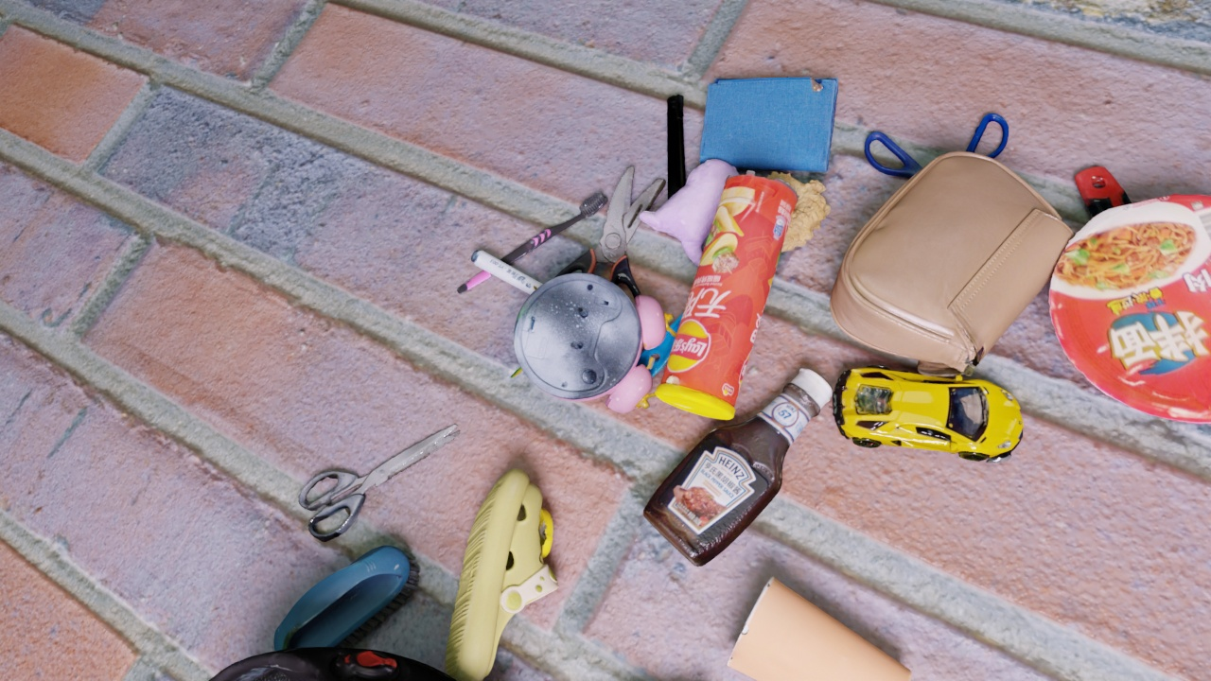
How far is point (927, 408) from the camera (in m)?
0.719
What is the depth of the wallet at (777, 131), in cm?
89.6
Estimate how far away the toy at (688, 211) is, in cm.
87.3
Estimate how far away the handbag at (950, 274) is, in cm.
74.9
